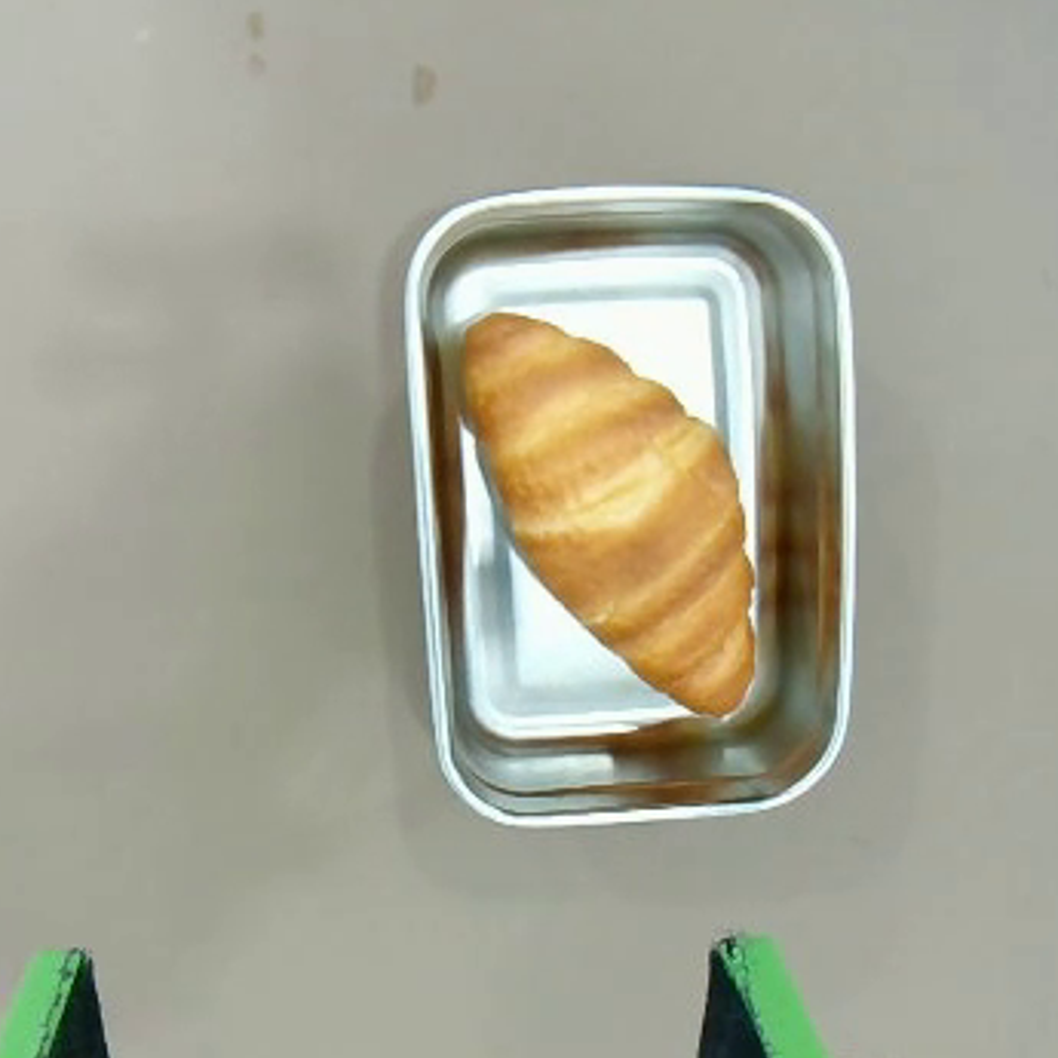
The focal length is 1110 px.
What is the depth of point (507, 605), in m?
0.368
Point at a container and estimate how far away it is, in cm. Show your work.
Position in the image: (713, 289)
Opposite edges: (620, 189), (654, 817)
Apparent span = √((654 - 620)² + (817 - 189)²) = 629 px
Actual span ≈ 19.6 cm
Depth = focal length · actual span / apparent span = 1110 · 19.6 / 629 = 34.6 cm
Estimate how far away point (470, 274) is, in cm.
33.8
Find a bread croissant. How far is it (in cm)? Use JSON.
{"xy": [617, 489], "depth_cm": 30.8}
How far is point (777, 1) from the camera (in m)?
0.308
